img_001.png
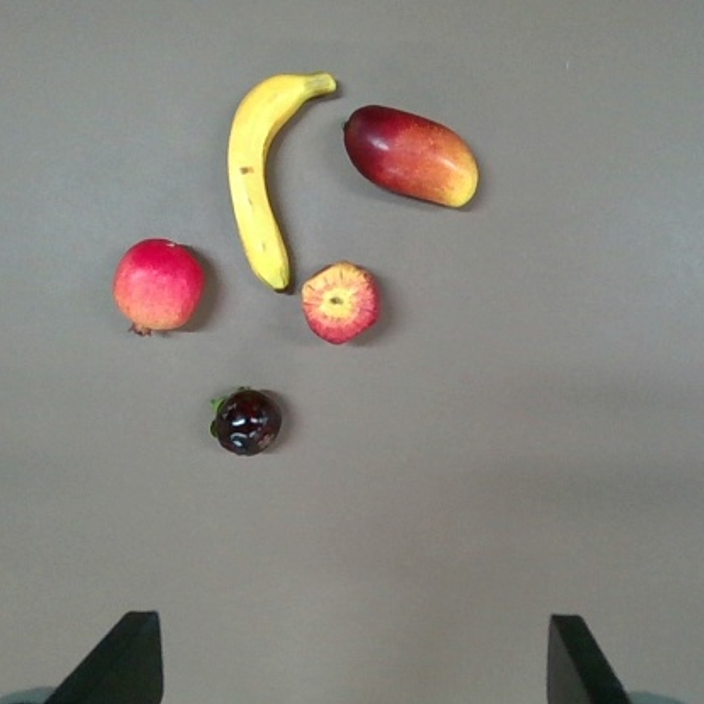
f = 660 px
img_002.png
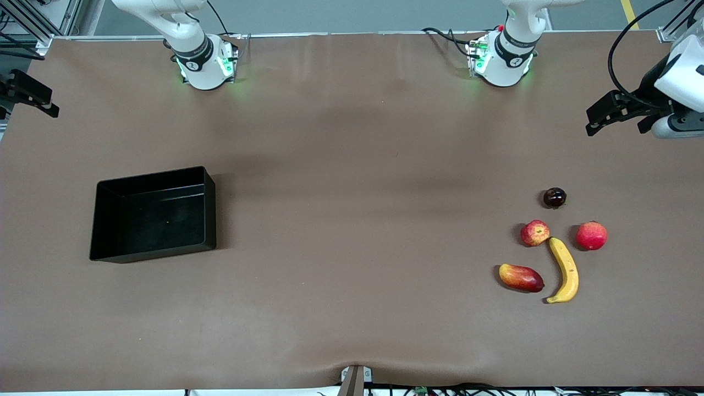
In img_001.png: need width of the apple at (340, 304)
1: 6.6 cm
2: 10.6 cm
1
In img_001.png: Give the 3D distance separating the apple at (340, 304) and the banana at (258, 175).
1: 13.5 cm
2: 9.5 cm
1
